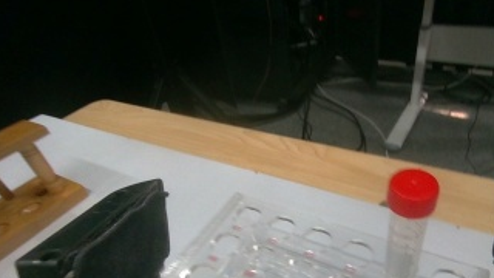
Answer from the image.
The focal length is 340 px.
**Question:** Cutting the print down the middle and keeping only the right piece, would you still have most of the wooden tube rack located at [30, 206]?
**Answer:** no

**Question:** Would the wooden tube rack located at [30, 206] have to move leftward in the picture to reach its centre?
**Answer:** no

